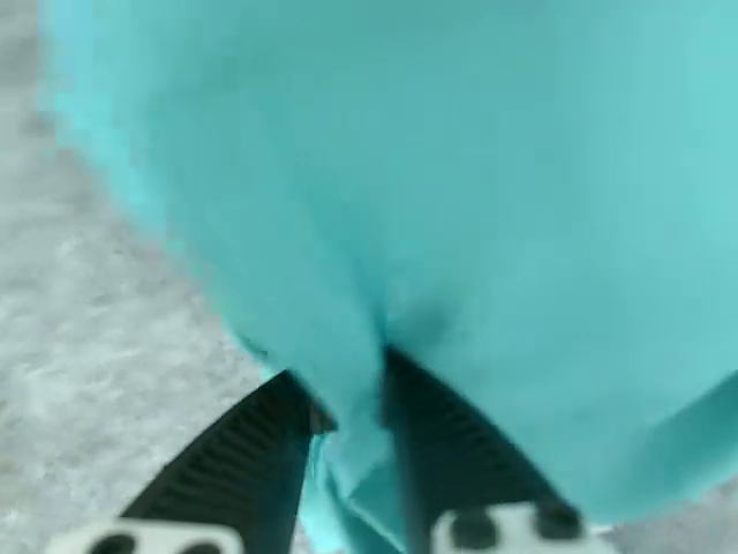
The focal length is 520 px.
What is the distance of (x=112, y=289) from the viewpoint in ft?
0.347

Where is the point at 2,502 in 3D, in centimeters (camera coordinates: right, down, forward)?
(-9.7, 6.1, 13.8)

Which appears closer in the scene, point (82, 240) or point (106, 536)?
point (106, 536)

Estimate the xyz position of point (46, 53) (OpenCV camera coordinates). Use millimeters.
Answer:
(-51, -35, 83)

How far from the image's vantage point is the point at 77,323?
110 millimetres

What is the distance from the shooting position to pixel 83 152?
9.1cm

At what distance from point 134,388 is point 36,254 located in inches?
1.44

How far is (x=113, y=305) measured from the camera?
108mm

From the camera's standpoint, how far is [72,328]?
110 millimetres

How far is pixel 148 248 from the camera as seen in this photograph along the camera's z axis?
0.102m

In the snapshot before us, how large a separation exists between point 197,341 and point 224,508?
41 mm

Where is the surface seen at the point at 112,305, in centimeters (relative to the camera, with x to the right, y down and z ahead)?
(-5.2, 0.6, 10.8)

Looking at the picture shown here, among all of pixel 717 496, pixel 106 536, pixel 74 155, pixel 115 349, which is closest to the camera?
pixel 106 536

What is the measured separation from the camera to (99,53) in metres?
0.083

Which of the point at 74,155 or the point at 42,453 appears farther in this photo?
the point at 42,453

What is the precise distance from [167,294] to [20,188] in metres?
0.032

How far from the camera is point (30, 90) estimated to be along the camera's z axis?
0.086m

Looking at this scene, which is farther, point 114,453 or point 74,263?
point 114,453

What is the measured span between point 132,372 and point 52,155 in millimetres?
50

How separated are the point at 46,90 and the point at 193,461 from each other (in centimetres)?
6.6

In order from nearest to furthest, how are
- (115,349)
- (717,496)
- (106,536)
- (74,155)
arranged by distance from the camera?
1. (106,536)
2. (74,155)
3. (115,349)
4. (717,496)

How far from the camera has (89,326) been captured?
110 mm
